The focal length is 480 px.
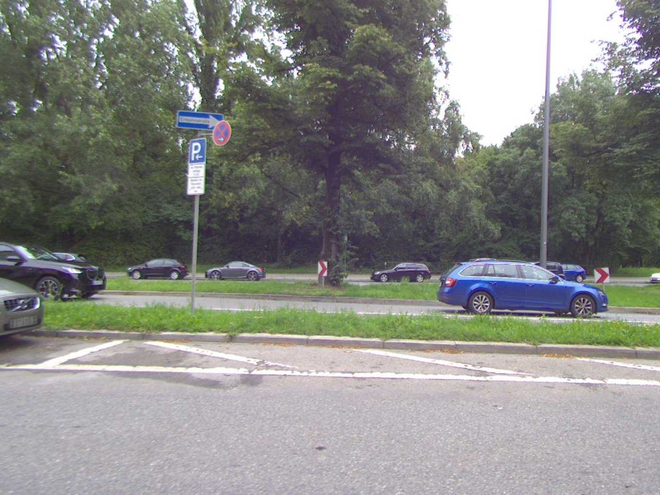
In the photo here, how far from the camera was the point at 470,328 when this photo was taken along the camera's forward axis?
7472 millimetres

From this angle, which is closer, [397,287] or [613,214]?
[397,287]

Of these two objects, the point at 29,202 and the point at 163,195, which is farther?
the point at 163,195

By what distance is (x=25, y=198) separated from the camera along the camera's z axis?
3799 cm

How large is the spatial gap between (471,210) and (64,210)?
3366 cm

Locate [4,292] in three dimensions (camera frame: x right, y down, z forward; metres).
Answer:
(-4.53, 0.60, 7.06)

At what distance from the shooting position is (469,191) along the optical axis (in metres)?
39.4

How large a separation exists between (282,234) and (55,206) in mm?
20354

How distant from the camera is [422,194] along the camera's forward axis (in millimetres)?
40074

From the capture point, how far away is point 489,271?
43.2 ft

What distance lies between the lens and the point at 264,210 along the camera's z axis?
50.2m

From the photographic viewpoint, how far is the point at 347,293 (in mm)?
16286

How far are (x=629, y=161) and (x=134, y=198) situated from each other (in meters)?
37.5

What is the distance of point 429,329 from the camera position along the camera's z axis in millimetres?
7559

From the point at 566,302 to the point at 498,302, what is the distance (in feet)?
5.74

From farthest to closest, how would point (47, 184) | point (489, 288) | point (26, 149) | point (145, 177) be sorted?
point (145, 177) > point (47, 184) > point (26, 149) > point (489, 288)

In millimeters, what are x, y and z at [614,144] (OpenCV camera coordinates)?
(13070, -4541, 21293)

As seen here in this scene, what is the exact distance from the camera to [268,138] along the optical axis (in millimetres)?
19209

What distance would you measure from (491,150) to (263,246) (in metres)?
26.4

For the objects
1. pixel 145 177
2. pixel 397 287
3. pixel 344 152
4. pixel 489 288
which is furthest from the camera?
pixel 145 177

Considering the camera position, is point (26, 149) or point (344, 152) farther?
point (26, 149)

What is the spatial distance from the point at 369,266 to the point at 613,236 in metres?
22.7

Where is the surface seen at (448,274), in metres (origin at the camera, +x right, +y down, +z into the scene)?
(3.22, 0.70, 12.87)
